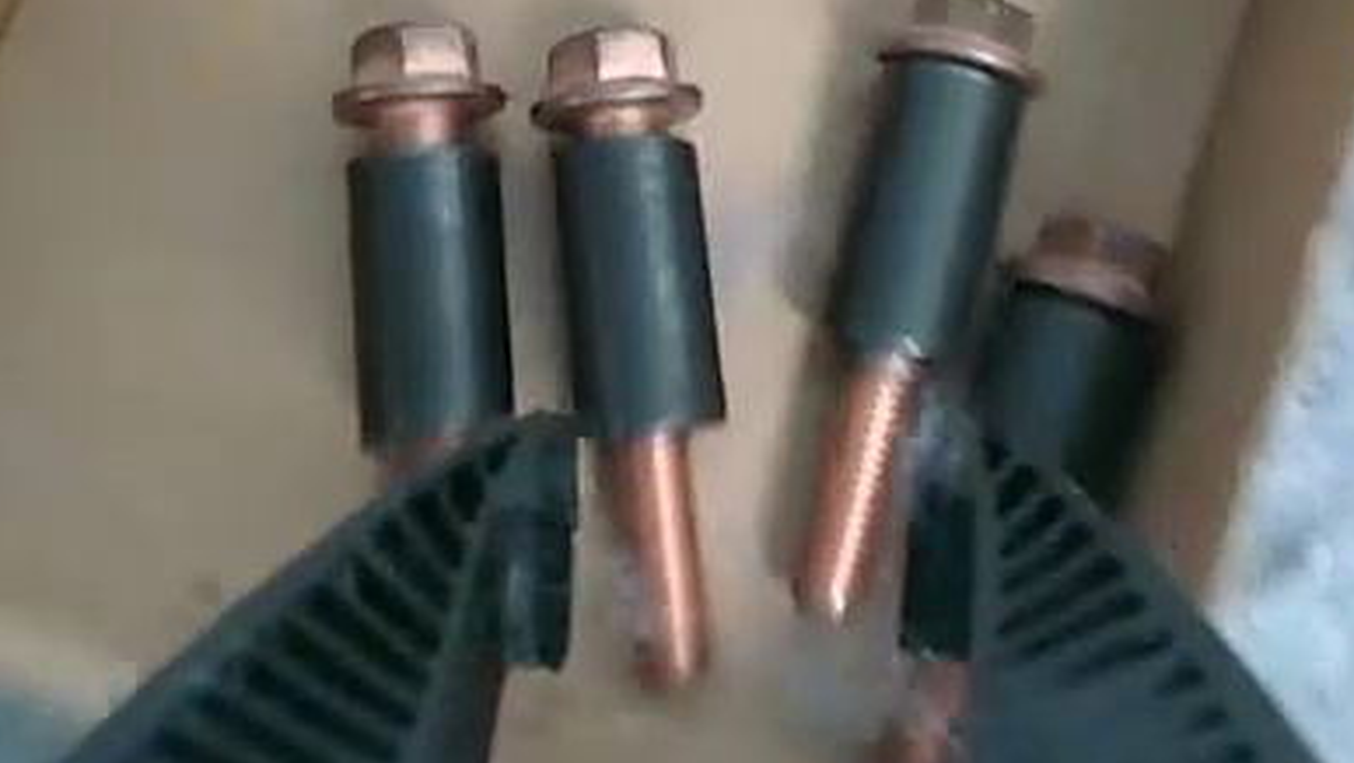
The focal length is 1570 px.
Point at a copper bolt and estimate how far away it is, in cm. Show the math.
Location: (872, 418)
Opposite edges: (816, 618), (891, 355)
Apparent size = sqrt((891 - 816)**2 + (618 - 355)**2) = 273 px
Actual size ~ 3.1 cm
Distance from the camera = focal length * actual size / apparent size = 1570 * 3.1 / 273 = 17.8 cm
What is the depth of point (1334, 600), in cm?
18.9
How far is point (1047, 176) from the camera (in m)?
0.197
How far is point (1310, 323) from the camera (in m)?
0.149
